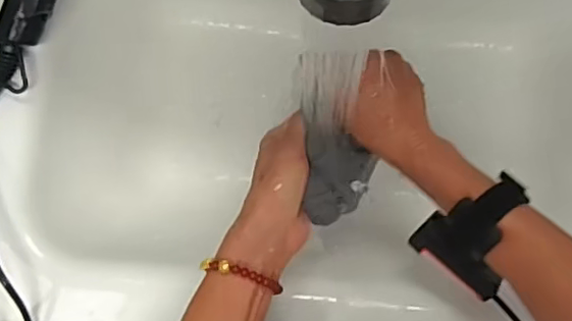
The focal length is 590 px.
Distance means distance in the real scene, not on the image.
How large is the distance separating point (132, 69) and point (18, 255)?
7.31 inches

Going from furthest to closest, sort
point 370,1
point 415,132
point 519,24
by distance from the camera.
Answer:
point 519,24
point 415,132
point 370,1

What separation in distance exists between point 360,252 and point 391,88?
173mm

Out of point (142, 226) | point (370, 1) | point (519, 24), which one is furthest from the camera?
point (142, 226)

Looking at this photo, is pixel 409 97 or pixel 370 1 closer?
pixel 370 1

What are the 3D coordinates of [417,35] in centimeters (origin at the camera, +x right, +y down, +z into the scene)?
(12.8, -12.2, 55.5)

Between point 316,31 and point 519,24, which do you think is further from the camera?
point 316,31

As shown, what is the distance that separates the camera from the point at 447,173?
394 mm

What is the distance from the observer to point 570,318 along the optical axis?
0.34m

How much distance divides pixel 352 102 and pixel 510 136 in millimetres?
194

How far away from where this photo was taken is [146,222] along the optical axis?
0.58 metres

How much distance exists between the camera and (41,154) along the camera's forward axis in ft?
1.63

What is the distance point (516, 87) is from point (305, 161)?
237mm

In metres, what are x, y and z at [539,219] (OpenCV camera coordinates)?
(0.164, 0.037, 0.377)

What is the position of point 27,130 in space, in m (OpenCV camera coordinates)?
(-0.207, -0.025, 0.485)

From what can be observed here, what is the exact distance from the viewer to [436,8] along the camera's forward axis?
0.54 meters

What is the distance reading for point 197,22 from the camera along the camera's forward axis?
0.57m

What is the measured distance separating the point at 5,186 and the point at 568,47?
48.0cm

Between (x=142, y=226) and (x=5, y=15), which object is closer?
(x=5, y=15)

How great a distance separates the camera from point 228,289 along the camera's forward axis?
14.73 inches

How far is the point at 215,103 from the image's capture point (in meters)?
0.59

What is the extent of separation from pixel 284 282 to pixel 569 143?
0.891 feet

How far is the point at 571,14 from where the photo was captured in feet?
1.60
